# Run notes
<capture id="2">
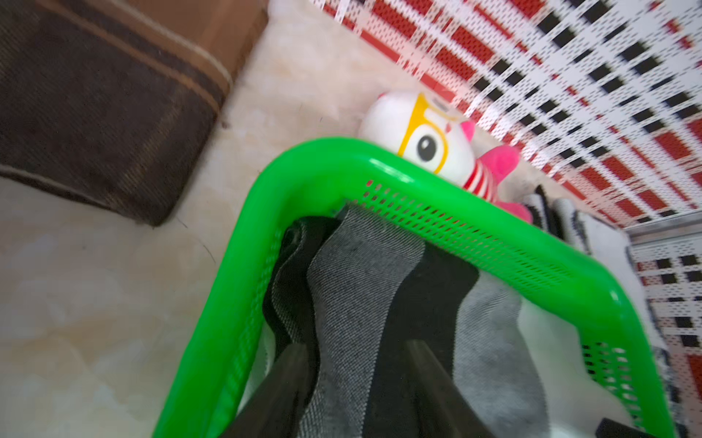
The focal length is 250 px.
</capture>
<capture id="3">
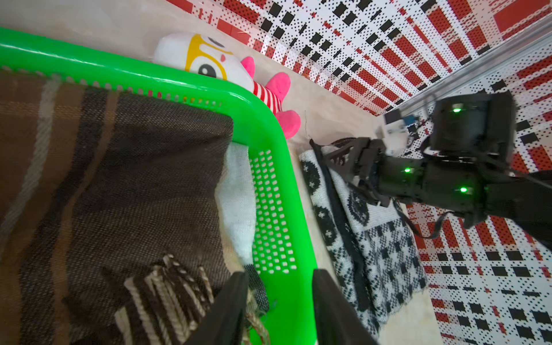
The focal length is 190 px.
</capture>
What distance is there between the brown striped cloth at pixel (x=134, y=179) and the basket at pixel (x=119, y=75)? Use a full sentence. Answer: The 3D distance between the brown striped cloth at pixel (x=134, y=179) and the basket at pixel (x=119, y=75) comes to 0.085 metres.
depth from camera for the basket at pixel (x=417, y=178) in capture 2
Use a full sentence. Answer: From the lens, the basket at pixel (x=417, y=178) in capture 2 is about 0.174 metres away.
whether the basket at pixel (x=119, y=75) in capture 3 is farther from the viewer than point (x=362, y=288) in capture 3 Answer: No
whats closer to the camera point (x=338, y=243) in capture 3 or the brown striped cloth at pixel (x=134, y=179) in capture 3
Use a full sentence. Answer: Depth-wise, of point (x=338, y=243) in capture 3 and the brown striped cloth at pixel (x=134, y=179) in capture 3, the nearer is the brown striped cloth at pixel (x=134, y=179) in capture 3.
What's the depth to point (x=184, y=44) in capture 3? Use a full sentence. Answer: In camera coordinates, point (x=184, y=44) in capture 3 has a depth of 0.221 metres.
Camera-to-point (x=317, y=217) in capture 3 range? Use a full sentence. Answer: Relative to the camera, point (x=317, y=217) in capture 3 sits at a depth of 0.344 metres.
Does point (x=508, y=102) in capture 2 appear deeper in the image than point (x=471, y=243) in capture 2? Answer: Yes
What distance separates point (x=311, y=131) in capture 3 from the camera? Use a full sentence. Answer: Relative to the camera, point (x=311, y=131) in capture 3 sits at a depth of 0.428 metres.
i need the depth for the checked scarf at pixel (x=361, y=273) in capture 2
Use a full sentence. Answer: The camera sees the checked scarf at pixel (x=361, y=273) in capture 2 at a depth of 0.197 metres.
